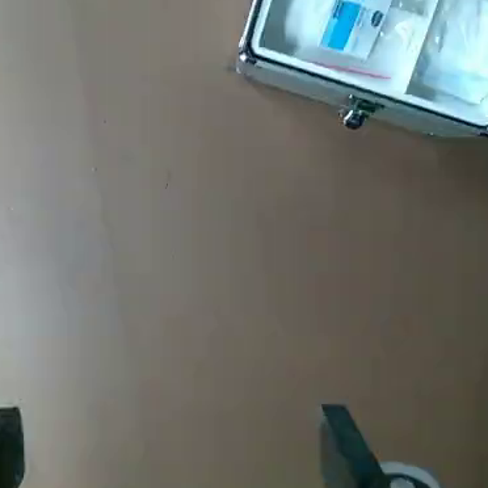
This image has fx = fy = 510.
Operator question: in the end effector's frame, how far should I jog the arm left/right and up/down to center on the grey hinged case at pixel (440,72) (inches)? right 9.1 inches, up 6.6 inches
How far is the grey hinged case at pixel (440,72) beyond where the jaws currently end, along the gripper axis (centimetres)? about 34.3 centimetres
